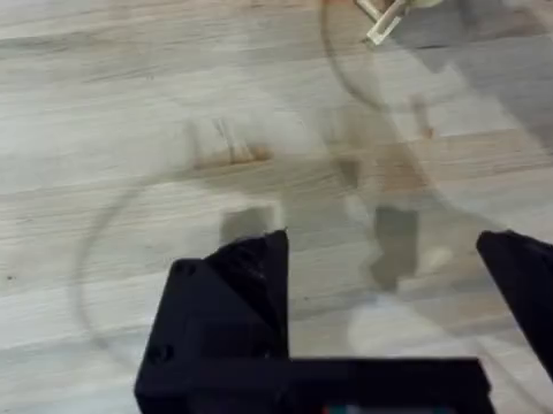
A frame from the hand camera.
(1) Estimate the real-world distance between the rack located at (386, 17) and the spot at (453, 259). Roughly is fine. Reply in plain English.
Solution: The actual distance between the rack located at (386, 17) and the spot at (453, 259) is close to 10 inches.
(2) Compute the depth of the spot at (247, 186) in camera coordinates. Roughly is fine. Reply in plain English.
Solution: The scene depth at the spot at (247, 186) is 16 inches.
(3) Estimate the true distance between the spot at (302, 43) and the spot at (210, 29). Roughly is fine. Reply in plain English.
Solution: The spot at (210, 29) lies at a distance from the spot at (302, 43) of about 3 inches.
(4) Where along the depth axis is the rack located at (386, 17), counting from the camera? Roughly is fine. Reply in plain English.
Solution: In camera coordinates, the rack located at (386, 17) has a depth of 16 inches.
